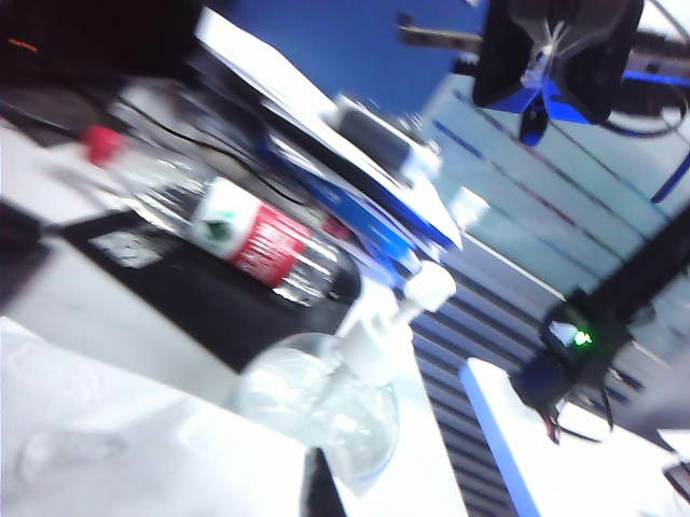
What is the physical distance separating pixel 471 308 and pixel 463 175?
1.007 ft

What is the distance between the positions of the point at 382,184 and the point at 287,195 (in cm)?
11.6

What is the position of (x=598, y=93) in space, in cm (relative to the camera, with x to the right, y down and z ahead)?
(12.7, -8.7, 25.5)

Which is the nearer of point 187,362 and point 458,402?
point 187,362

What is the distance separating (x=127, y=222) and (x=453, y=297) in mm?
775

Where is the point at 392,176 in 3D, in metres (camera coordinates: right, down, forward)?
(0.049, -0.106, 0.619)

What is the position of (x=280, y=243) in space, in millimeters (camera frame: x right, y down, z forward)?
(-62, -14, 414)

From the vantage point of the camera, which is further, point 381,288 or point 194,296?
point 381,288

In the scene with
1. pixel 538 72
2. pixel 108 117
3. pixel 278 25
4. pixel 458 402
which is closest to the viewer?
pixel 538 72

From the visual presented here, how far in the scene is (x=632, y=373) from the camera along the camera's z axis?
1.211 meters

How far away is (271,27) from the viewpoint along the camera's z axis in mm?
709

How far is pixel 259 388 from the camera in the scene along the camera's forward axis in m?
0.229

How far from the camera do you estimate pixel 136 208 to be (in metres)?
0.416

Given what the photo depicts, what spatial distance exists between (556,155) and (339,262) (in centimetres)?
64.3

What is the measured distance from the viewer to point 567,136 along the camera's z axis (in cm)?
90.7

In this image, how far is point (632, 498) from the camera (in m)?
0.560

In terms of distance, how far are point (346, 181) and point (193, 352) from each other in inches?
12.68

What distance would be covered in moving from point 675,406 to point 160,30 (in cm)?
142.6

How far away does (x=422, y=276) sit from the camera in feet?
0.665

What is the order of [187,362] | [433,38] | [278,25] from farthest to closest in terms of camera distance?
[278,25] > [187,362] > [433,38]

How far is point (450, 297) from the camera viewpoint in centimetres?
105.2

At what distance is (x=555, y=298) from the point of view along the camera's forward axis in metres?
1.070

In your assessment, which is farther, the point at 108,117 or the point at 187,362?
the point at 108,117
